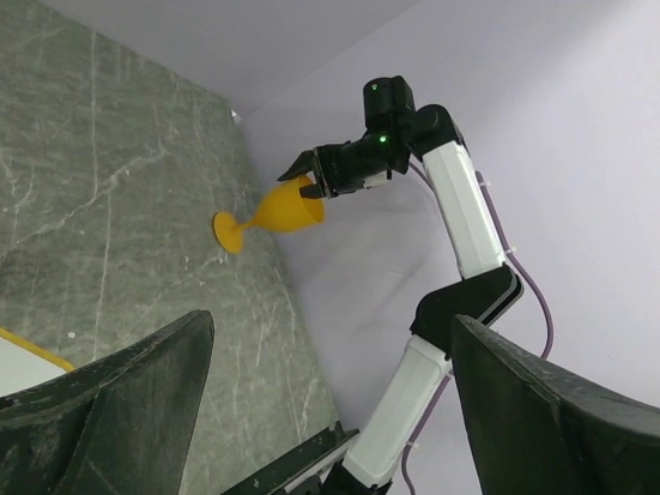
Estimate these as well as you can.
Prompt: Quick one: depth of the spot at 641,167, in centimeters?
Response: Around 73.2 cm.

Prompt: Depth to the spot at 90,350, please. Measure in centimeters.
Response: Around 49.8 cm.

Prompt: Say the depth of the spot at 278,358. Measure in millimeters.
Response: 783 mm from the camera.

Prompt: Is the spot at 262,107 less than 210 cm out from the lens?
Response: yep

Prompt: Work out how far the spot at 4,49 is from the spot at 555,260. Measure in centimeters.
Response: Roughly 83.4 cm in a straight line.

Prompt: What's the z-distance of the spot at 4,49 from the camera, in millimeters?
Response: About 573 mm from the camera.

